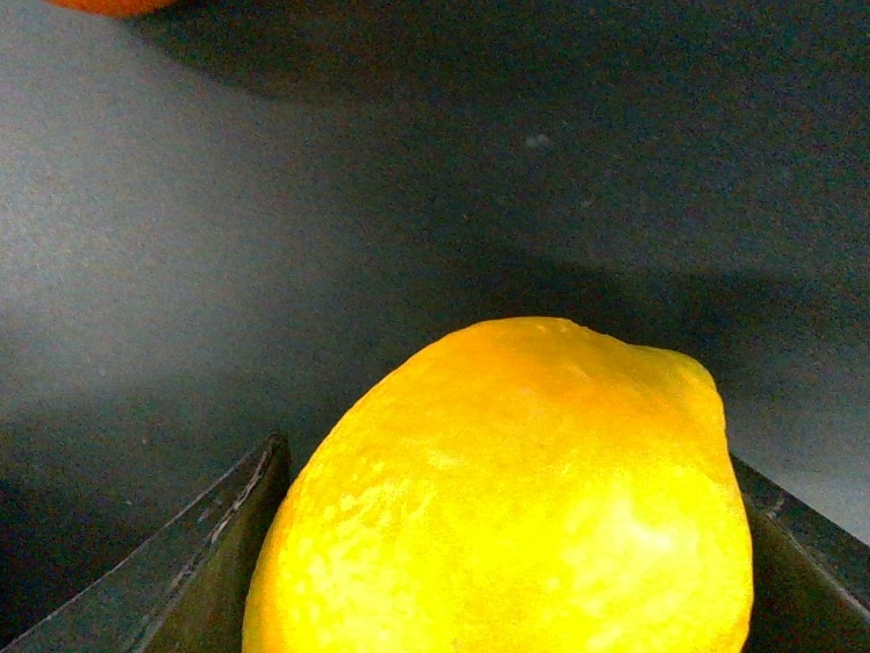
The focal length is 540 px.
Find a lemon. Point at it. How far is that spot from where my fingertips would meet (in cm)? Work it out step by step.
Where the fingertips would meet: pixel (477, 454), depth: about 10.0 cm
Lemon: pixel (503, 505), depth: about 6.0 cm
Forward = object depth - fingertip depth = 6.0 - 10.0 = -4.0 cm
Right of the fingertips: about 0.0 cm
Down from the fingertips: about -0.3 cm
Straight-line distance = sqrt(forward^2 + right^2 + down^2) = sqrt((-4.0)^2 + 0.0^2 + (-0.3)^2) = 4.0 cm
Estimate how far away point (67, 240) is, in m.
0.133
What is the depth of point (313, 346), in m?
0.122
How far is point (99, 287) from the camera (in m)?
0.132
